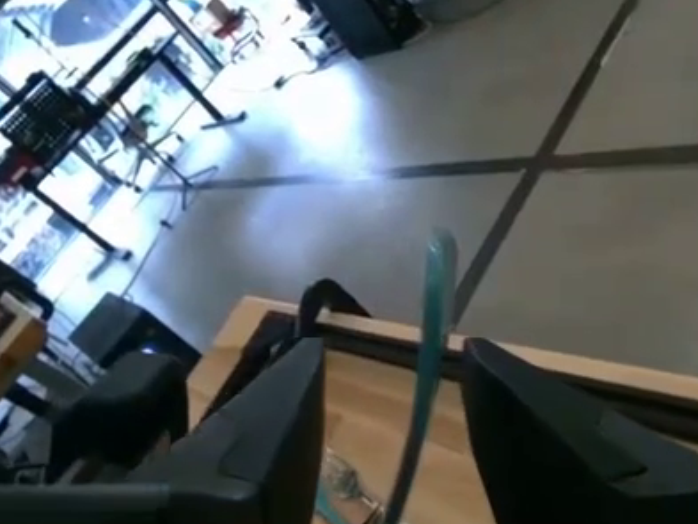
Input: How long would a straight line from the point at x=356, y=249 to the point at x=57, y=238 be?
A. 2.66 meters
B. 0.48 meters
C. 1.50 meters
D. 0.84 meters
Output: A.
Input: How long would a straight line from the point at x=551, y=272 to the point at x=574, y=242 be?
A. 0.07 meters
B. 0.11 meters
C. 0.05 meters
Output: B.
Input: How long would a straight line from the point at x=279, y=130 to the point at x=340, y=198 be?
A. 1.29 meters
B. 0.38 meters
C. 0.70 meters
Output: A.
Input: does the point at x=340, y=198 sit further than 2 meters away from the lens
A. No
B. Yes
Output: B.
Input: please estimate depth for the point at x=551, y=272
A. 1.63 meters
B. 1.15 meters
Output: A.
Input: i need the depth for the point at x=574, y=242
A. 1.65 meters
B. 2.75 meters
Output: A.
